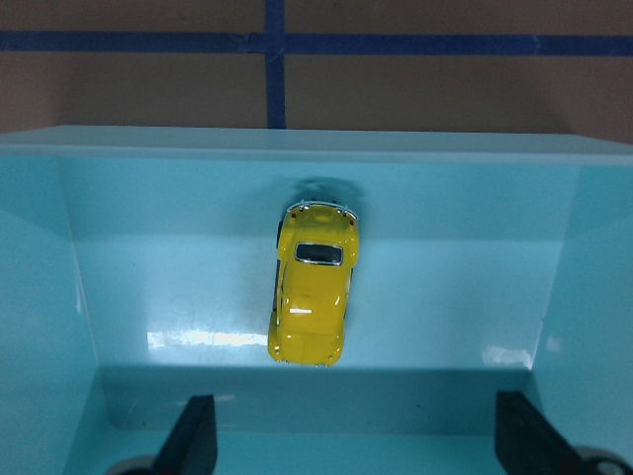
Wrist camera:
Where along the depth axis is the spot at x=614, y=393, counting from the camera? 23.6 cm
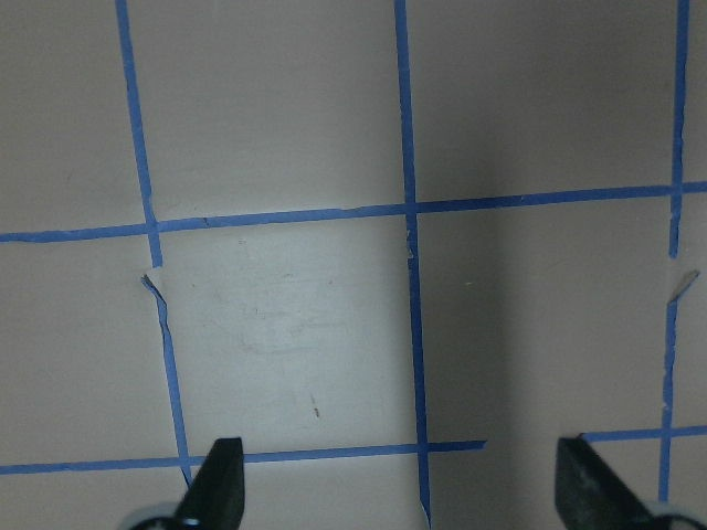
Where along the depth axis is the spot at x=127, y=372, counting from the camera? 50.6 cm
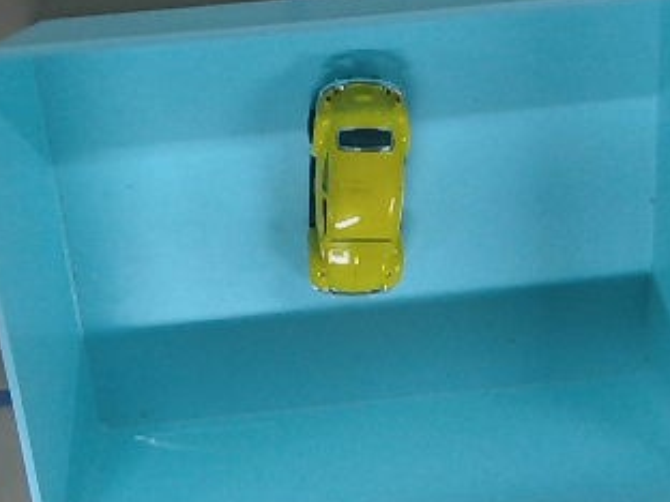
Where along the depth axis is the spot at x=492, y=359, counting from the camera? 54.3 cm
